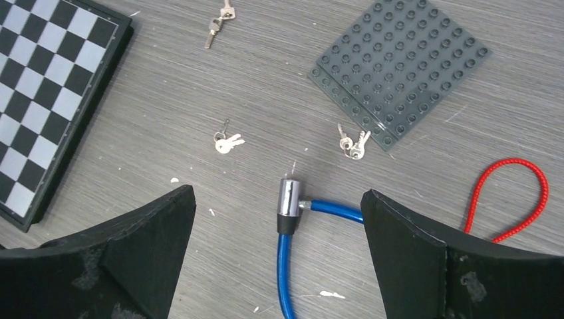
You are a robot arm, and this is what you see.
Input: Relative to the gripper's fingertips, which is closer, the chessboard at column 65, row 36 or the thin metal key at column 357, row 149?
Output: the thin metal key
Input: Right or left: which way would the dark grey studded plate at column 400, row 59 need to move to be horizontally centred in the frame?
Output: left
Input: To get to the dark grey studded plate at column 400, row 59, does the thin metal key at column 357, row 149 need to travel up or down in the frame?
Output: up
